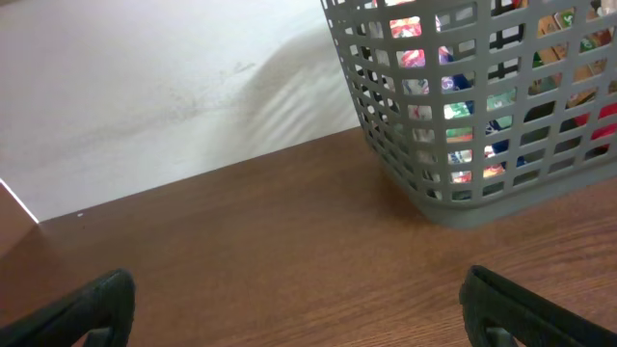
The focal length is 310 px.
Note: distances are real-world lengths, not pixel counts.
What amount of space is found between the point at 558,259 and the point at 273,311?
26.2cm

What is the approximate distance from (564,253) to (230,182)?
0.475 meters

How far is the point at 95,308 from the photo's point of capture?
7.2 centimetres

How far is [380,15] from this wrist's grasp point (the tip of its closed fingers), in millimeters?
214

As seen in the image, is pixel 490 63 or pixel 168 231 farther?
pixel 168 231

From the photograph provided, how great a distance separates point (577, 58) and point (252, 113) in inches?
18.70

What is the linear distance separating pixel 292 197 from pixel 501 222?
0.271 metres

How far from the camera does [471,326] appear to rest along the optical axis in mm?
76

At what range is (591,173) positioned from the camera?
0.324 meters

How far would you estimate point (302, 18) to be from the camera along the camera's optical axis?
52.7cm

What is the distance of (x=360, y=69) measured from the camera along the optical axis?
347 mm

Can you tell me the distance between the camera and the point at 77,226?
1.904 ft

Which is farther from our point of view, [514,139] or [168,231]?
[168,231]

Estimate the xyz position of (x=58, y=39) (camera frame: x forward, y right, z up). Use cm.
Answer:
(50.3, -40.8, 22.0)

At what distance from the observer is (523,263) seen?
27.7 centimetres

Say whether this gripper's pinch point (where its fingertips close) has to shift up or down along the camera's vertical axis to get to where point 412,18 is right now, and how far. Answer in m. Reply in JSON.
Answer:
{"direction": "up", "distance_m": 0.149}

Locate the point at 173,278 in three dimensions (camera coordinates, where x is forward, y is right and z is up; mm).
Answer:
(386, -169, -129)

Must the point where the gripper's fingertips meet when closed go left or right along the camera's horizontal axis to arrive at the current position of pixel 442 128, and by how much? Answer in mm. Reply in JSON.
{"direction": "right", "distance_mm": 110}

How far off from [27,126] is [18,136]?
0.091 ft

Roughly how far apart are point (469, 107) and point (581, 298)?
0.171 metres

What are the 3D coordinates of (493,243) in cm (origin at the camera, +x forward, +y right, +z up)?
(30.4, 18.0, -6.8)

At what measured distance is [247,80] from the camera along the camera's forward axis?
56.3cm

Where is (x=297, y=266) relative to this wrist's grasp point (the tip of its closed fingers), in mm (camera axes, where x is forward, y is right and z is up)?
(253, -12, -69)

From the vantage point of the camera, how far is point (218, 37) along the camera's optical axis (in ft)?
1.726

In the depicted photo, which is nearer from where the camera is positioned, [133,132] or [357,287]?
[357,287]

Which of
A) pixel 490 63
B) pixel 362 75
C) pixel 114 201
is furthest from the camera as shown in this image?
pixel 114 201

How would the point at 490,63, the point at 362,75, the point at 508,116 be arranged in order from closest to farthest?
the point at 490,63
the point at 508,116
the point at 362,75
